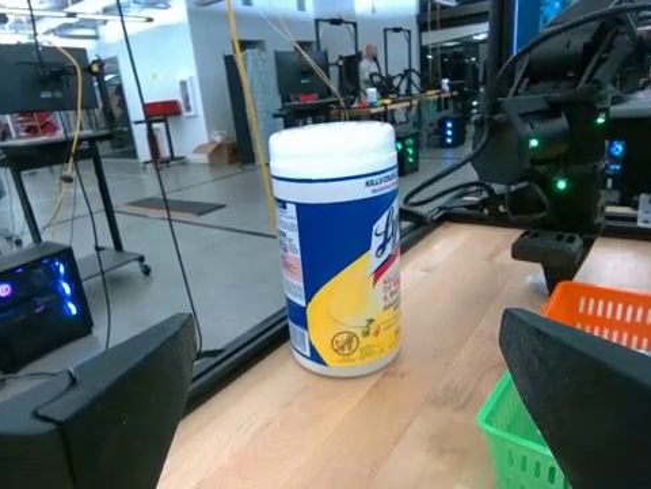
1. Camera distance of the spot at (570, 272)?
45.8 centimeters.
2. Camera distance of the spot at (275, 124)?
405.8 centimeters.
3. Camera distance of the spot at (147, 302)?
214.1 centimeters.
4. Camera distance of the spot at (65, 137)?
204.0 centimeters.
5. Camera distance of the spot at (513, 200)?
46.3 centimeters.
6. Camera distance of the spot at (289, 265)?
35.6 centimeters.
